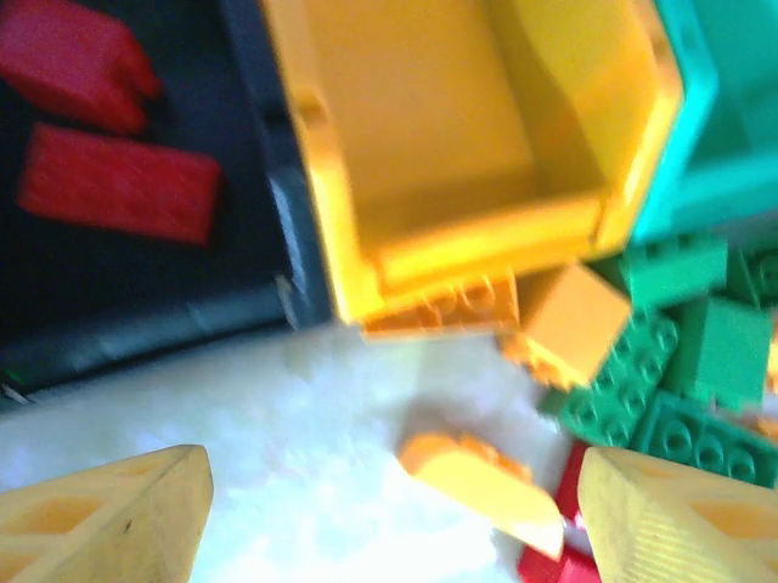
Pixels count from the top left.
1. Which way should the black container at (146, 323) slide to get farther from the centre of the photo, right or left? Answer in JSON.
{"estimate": "left"}
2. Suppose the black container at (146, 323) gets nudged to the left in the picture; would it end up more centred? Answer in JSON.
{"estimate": "no"}
